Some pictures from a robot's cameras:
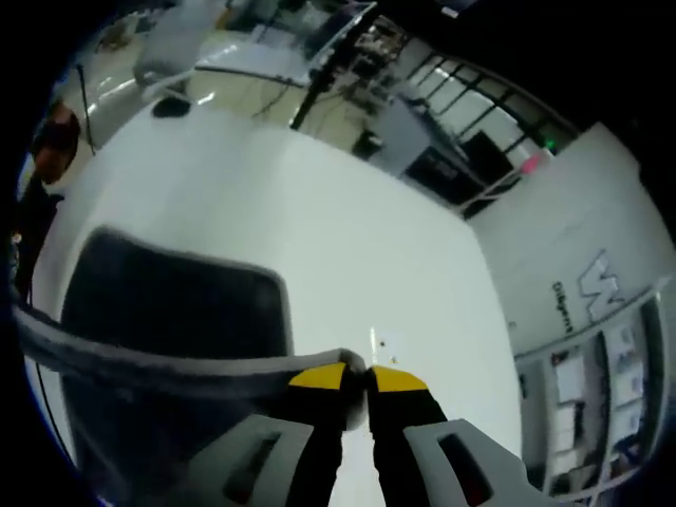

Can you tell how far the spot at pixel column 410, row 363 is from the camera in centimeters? 33.7 centimeters
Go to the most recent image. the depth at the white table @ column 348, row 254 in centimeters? 37.5 centimeters
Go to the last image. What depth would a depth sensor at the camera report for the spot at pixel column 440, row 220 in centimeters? 67.8 centimeters
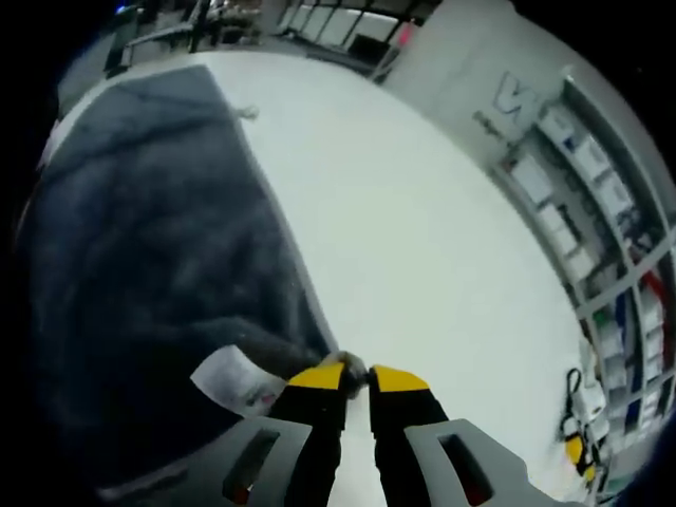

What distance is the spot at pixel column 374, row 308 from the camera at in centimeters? 17.8 centimeters
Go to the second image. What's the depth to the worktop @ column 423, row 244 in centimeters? 25.1 centimeters
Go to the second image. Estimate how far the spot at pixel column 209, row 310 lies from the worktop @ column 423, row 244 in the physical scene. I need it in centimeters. 22.3 centimeters
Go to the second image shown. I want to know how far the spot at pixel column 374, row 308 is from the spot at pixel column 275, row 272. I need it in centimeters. 8.1 centimeters
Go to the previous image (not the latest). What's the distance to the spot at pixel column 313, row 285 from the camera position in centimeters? 30.9 centimeters
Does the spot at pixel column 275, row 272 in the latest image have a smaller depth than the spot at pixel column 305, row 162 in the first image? Yes
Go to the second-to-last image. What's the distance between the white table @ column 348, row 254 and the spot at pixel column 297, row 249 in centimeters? 9.2 centimeters
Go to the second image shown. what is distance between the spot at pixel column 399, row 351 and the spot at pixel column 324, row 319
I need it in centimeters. 6.4 centimeters
